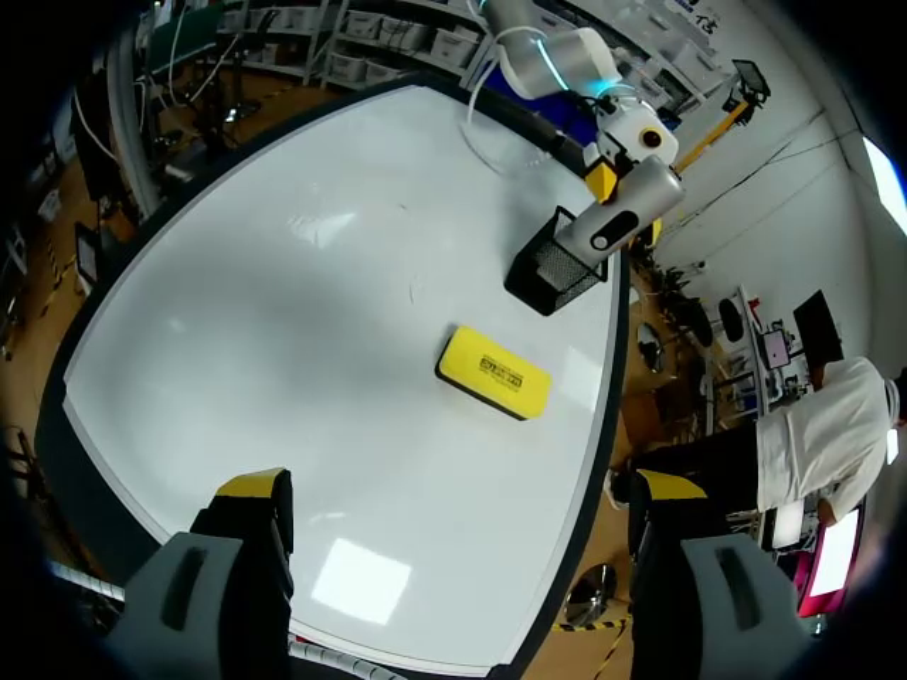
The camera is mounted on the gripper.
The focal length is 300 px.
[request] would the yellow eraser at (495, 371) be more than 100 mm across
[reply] no
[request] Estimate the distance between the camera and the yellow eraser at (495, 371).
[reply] The depth is 274 mm.
